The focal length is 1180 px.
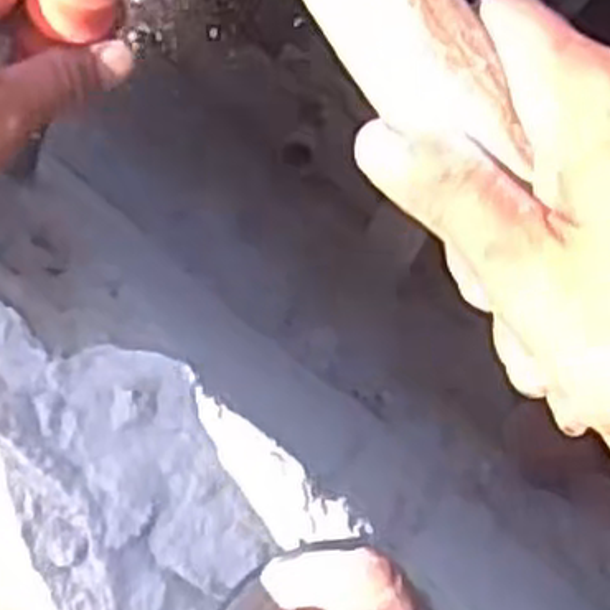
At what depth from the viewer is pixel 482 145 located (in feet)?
0.932

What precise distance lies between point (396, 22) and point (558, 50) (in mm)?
40

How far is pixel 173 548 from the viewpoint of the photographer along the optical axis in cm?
46.6

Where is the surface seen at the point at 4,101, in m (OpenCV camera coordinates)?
(-0.101, -0.069, 0.395)

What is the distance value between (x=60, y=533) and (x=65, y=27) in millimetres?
195

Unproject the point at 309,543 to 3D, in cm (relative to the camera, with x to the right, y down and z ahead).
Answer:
(0.2, 9.1, 46.2)

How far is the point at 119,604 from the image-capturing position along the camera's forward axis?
1.538 feet

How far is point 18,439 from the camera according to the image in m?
0.457

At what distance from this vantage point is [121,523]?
18.22 inches

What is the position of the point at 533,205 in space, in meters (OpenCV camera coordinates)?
(0.053, -0.023, 0.271)

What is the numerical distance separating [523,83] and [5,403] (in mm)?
257

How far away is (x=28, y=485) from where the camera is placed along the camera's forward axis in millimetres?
463

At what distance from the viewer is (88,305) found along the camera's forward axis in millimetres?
478

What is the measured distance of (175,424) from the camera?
1.494 ft

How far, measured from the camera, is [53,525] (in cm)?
46.8
